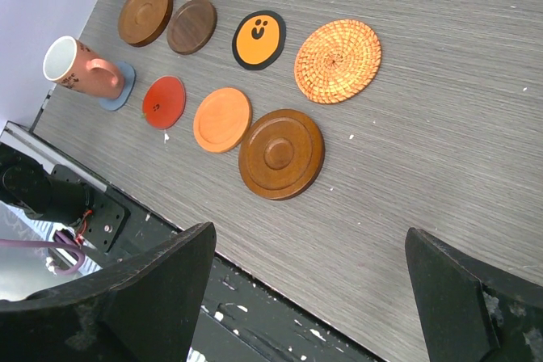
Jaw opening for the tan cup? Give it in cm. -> 6.2 cm
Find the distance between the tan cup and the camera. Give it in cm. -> 47.5 cm
